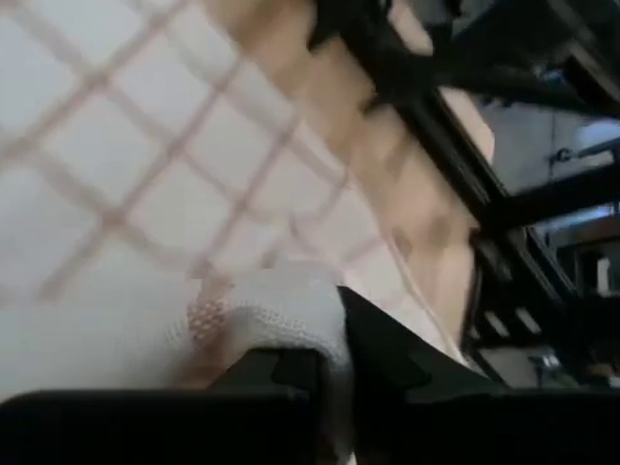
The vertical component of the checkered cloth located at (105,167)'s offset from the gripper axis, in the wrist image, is 1.4 cm up.
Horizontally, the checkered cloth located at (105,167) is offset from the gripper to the left.
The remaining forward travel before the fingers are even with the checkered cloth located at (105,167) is 12.7 cm.
